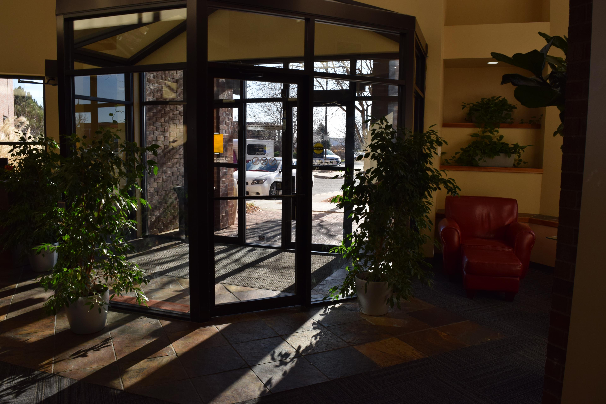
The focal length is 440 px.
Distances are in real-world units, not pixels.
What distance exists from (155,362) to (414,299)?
101 inches

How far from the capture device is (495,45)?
570 cm

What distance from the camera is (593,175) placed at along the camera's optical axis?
58.7 inches

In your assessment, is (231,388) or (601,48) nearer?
(601,48)

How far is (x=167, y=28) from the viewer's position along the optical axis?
357 cm

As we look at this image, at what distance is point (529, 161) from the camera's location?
612cm

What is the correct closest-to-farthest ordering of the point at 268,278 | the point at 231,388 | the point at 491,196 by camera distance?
the point at 231,388
the point at 268,278
the point at 491,196

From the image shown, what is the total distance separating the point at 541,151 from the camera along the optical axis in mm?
5961

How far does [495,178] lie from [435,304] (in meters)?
2.50

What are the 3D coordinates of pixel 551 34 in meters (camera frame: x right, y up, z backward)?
(3.23, 2.18, -5.68)

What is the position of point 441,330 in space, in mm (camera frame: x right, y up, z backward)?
(1153, -1074, -3645)

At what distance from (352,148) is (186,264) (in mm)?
1852

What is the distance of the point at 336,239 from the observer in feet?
13.9

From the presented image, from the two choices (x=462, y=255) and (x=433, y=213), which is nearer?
(x=462, y=255)

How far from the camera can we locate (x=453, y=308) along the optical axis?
13.7 ft

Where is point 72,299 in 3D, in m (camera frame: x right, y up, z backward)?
(-1.70, -0.72, -3.23)

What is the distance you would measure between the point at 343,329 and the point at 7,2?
613cm

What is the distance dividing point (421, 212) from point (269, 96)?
5.40ft

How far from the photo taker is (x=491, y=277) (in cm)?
434

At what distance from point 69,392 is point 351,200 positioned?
254cm

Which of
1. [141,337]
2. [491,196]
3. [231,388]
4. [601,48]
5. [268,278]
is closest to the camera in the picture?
[601,48]

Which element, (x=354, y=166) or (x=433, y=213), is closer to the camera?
(x=354, y=166)

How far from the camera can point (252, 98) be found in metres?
3.74
